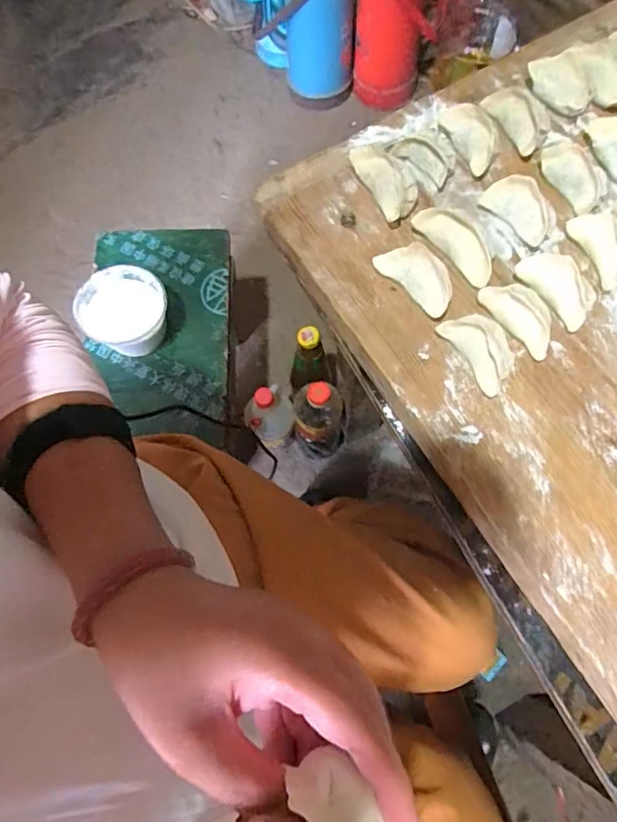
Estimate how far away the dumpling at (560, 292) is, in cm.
39.5
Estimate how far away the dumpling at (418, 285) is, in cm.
40.5
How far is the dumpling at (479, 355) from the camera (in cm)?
38.4
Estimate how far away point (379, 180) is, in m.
0.420
